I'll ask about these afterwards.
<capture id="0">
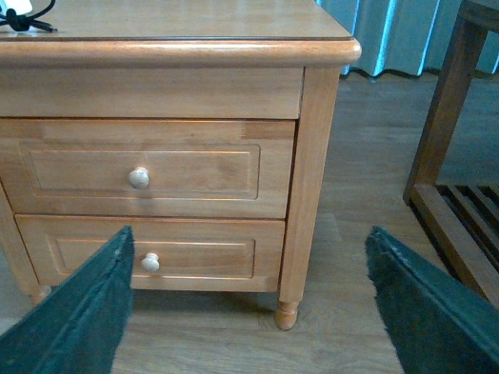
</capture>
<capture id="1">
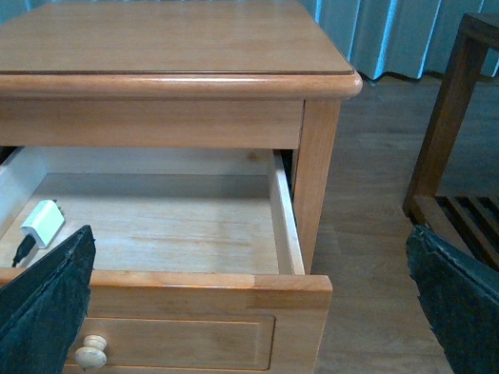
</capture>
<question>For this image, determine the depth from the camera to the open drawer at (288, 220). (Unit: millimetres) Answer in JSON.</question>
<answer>{"answer_mm": 381}</answer>
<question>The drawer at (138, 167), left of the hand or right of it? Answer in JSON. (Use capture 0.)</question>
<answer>{"answer": "left"}</answer>
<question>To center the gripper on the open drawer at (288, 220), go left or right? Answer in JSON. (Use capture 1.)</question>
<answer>{"answer": "right"}</answer>
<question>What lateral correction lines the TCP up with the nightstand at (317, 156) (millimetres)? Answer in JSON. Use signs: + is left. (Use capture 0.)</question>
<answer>{"left_mm": -114}</answer>
